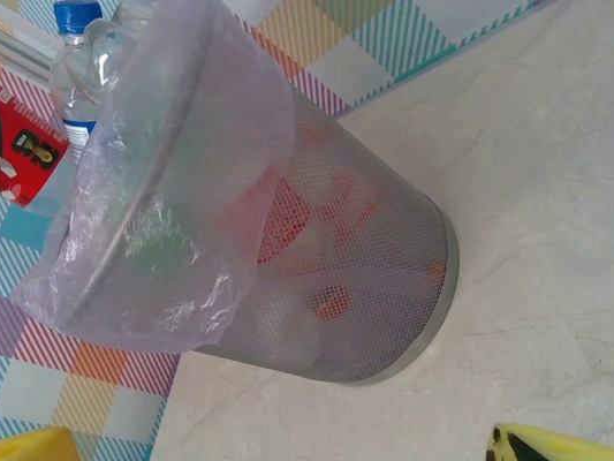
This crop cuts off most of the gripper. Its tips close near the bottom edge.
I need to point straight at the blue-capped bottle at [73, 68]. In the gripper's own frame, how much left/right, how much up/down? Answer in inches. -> Aligning the claw with the blue-capped bottle at [73, 68] in the gripper frame takes 5.6 inches left and 2.6 inches up.
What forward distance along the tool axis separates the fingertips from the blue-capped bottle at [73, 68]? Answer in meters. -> Close to 0.279 meters.
